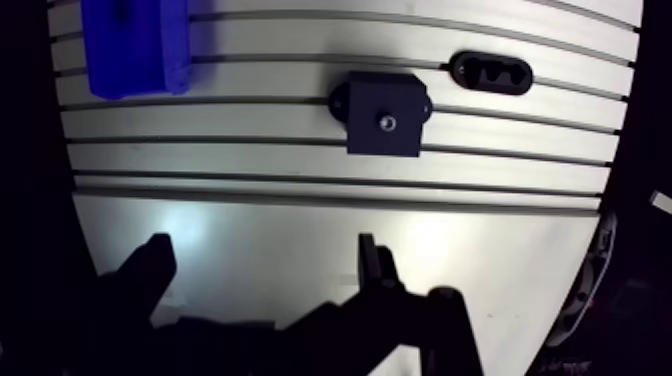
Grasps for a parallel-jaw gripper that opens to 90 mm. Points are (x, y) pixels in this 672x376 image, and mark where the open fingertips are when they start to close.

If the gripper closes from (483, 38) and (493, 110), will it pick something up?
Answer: Yes

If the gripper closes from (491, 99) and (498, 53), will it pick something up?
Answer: Yes

